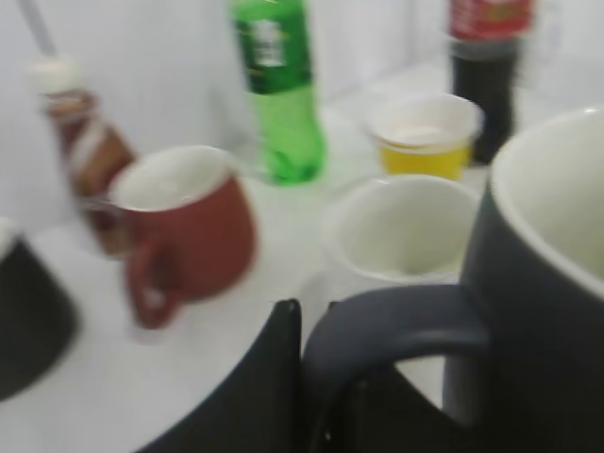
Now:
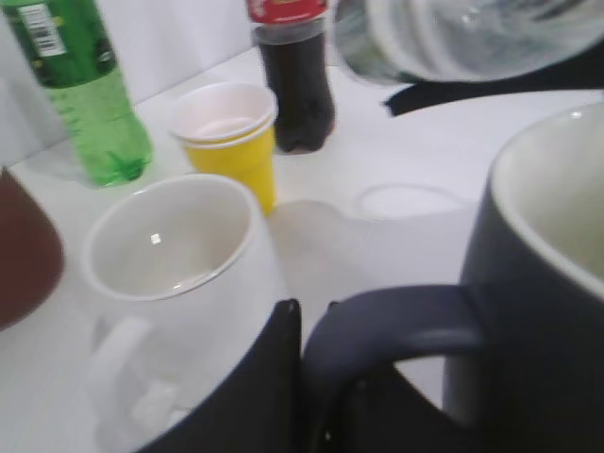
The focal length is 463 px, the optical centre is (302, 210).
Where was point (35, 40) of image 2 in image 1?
[256, 51]
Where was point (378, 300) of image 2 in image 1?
on the gripper
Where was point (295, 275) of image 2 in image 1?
hidden
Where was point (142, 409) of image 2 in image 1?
hidden
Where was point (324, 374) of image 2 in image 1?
on the gripper
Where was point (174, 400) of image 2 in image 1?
hidden
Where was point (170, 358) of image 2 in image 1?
hidden
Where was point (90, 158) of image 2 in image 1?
[276, 158]
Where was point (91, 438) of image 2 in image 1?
hidden
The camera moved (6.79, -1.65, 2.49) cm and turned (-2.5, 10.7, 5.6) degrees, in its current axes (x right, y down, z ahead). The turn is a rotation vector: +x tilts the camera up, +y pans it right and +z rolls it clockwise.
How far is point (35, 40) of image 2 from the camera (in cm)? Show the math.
Same point in image 1: (256, 51)
Lens distortion: small
Corrected for the turn = (256, 51) rotated by (2.5, -10.7, -5.6) degrees = (147, 31)
Disparity in x = 147 - 35 = 112 px
Pixels from centre = 147 - 302 = -155 px
Depth = (focal length × move right - pixels from centre × move ahead) / disparity = (463 × 6.79 - (-155) × 2.49) / 112 = (3143.77 - (-385.95)) / 112 = 3529.72 / 112 = 31.5 cm
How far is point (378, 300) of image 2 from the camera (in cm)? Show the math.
Same point in image 1: it moves with the camera, so can't triangulate
Depth ≈ 8.4 cm
